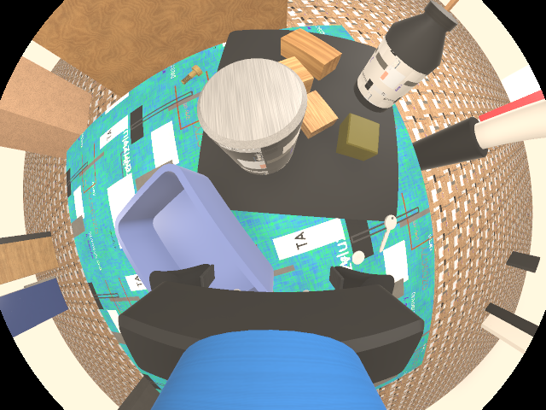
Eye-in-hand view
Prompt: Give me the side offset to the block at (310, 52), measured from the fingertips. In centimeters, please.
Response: Right 4.9 cm

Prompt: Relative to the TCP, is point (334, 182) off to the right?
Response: Yes

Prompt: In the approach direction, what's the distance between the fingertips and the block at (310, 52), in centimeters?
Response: 4.1 cm

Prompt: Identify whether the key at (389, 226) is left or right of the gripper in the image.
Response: Right

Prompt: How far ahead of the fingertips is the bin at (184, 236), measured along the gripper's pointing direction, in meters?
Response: 0.074 m

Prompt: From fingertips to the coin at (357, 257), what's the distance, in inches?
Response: 5.2 in

